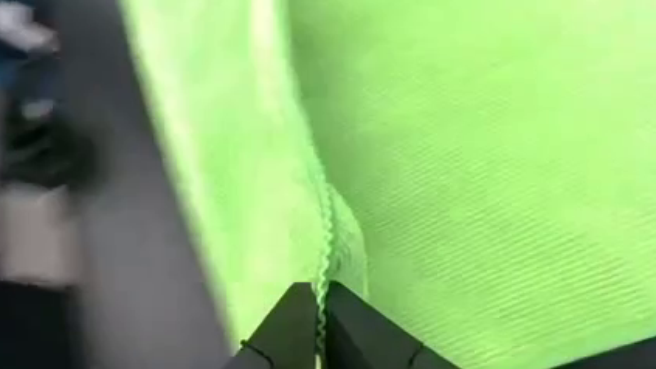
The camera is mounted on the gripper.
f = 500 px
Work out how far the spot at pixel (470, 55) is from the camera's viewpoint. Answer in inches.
about 7.4 in
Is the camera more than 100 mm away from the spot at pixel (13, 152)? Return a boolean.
true
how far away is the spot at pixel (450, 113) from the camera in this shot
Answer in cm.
about 18.6 cm
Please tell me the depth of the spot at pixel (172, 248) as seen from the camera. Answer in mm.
about 246 mm
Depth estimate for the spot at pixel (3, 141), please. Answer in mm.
about 265 mm
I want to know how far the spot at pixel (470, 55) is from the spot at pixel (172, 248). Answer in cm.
about 16.1 cm
